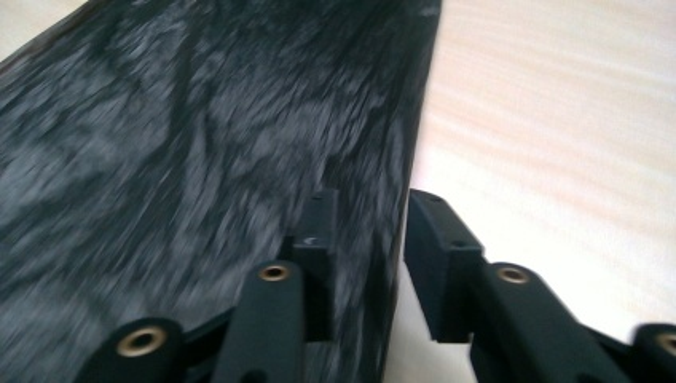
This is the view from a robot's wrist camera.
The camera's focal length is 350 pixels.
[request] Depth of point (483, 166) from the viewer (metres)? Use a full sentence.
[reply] From the viewpoint of this photo, point (483, 166) is 0.170 m away.
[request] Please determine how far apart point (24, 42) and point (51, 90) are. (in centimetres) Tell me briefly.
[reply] Straight-line distance, point (24, 42) to point (51, 90): 5.1 cm.
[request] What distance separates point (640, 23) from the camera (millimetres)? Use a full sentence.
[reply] In camera coordinates, point (640, 23) has a depth of 215 mm.
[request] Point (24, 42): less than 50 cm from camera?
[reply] yes
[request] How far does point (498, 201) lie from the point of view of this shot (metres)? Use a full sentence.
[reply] The z-distance from the camera to point (498, 201) is 0.159 m.
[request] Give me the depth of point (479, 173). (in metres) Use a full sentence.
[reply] Point (479, 173) lies at roughly 0.168 m from the camera.
